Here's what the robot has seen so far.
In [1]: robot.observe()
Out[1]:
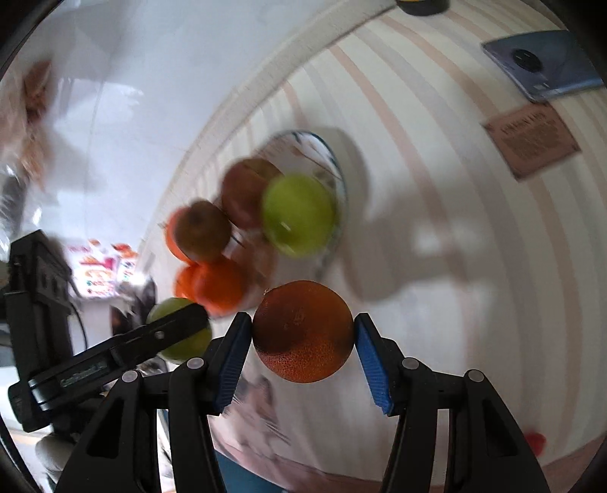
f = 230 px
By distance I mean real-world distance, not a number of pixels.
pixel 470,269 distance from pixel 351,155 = 5.4 inches
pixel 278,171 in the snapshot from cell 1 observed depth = 8.2 inches
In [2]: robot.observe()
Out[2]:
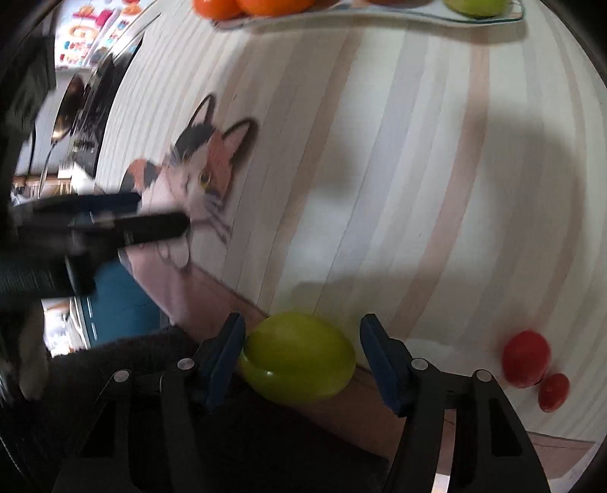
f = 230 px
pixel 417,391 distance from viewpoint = 2.4 inches
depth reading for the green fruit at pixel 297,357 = 4.2 inches
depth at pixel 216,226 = 6.9 inches
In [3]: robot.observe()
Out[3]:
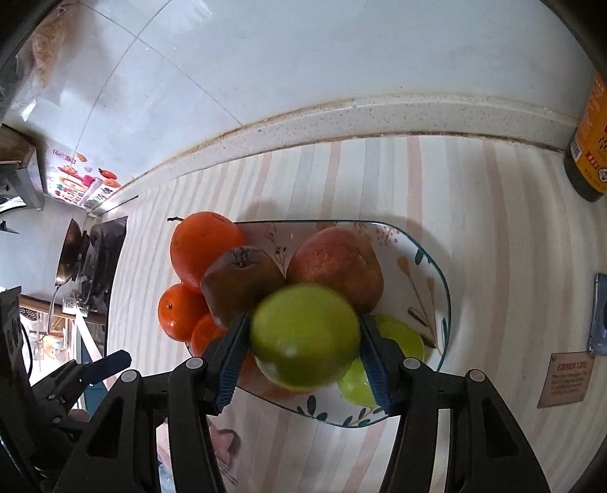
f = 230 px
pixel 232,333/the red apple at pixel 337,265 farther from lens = The red apple at pixel 337,265
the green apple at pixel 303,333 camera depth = 3.5 inches
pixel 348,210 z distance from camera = 8.5 inches
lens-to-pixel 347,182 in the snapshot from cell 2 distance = 5.0 inches
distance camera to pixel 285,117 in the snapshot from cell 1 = 10.0 inches
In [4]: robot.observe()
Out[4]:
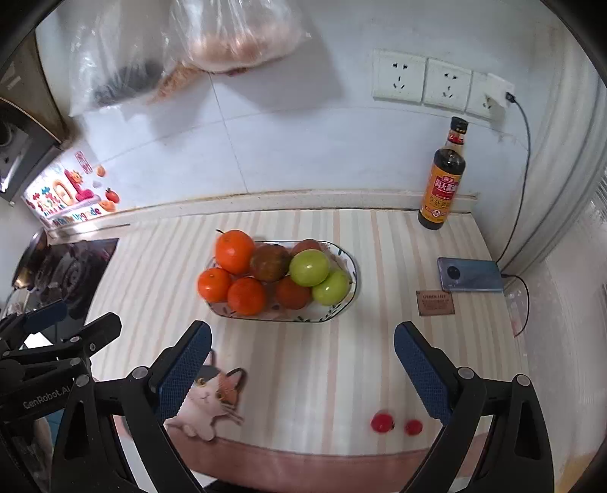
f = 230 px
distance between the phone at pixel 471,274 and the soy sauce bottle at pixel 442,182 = 7.5 inches
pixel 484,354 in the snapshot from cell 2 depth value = 3.9 inches
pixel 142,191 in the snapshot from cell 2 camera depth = 9.2 inches
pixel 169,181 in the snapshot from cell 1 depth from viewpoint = 16.1 inches
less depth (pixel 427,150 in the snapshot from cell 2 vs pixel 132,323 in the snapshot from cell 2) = Pixel 427,150 in the snapshot from cell 2
